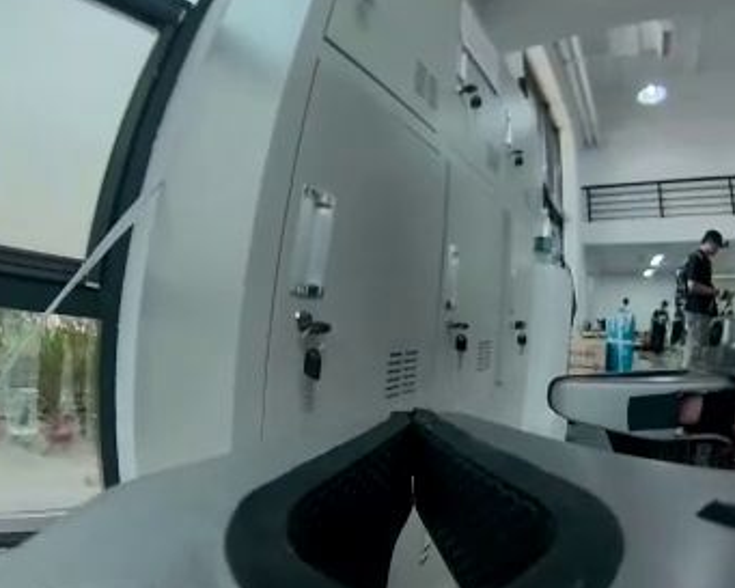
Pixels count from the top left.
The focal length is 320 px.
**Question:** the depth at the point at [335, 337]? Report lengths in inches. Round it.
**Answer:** around 13 in

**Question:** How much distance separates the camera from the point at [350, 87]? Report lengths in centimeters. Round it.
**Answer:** around 33 cm

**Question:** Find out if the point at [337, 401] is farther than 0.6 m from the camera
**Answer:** no

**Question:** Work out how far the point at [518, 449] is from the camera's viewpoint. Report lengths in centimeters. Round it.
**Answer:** around 9 cm

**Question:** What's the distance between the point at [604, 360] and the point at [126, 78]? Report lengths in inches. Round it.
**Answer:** around 204 in

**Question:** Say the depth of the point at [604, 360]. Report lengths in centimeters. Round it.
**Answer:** around 377 cm

